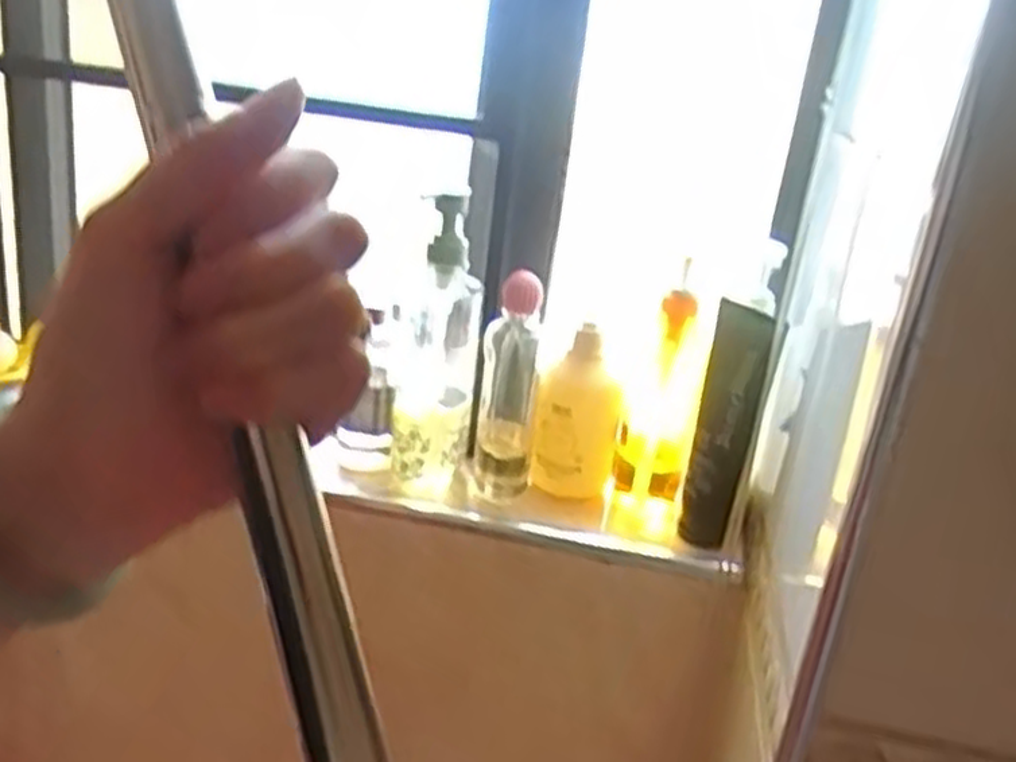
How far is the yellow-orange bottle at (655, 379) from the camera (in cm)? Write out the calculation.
Edge pixels: (685, 256), (652, 531)
Actual span ≈ 24.5 cm
Span in pixels = √((685 − 652)² + (531 − 256)²) = 277 px
Focal length ≈ 970 px
Distance from the camera = focal length × actual span ÷ span in pixels = 970 × 24.5 ÷ 277 = 85.8 cm
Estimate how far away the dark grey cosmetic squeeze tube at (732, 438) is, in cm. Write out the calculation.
Edge pixels: (750, 306), (701, 548)
Actual span ≈ 20.5 cm
Span in pixels = √((750 − 701)² + (548 − 306)²) = 247 px
Distance from the camera = focal length × actual span ÷ span in pixels = 970 × 20.5 ÷ 247 = 80.5 cm
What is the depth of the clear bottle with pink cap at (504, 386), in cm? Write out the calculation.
Edge pixels: (518, 269), (498, 502)
Actual span ≈ 20.9 cm
Span in pixels = √((518 − 498)² + (502 − 269)²) = 234 px
Distance from the camera = focal length × actual span ÷ span in pixels = 970 × 20.9 ÷ 234 = 86.6 cm
